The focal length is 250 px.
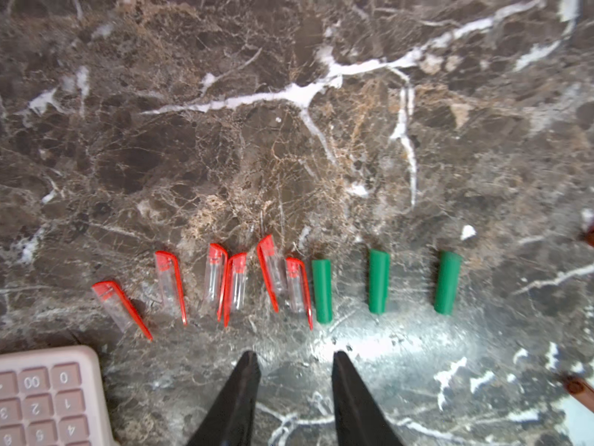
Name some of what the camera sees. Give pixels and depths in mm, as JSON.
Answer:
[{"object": "pink calculator", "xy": [23, 397], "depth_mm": 165}]

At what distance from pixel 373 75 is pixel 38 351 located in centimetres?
28.2

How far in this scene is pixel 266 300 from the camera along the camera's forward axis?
0.584 feet

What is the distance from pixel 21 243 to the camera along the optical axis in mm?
166

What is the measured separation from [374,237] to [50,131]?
22.1 cm

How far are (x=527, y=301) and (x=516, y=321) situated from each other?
0.016m

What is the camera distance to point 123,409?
186 mm

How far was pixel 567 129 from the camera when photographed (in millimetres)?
168

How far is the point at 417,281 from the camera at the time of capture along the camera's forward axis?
0.590 feet

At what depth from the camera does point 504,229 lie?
17.6cm

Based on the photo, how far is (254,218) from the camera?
16.9 cm

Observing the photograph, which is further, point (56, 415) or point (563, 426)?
point (563, 426)

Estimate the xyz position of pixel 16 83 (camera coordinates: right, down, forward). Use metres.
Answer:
(-0.174, -0.081, 0.151)

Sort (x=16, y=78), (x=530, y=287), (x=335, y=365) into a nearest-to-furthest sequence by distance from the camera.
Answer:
(x=335, y=365)
(x=16, y=78)
(x=530, y=287)

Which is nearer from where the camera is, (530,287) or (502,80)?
(502,80)

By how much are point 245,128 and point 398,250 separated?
129mm

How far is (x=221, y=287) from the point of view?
16.8cm

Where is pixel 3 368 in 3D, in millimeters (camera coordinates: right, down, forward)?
(-197, 91, 164)
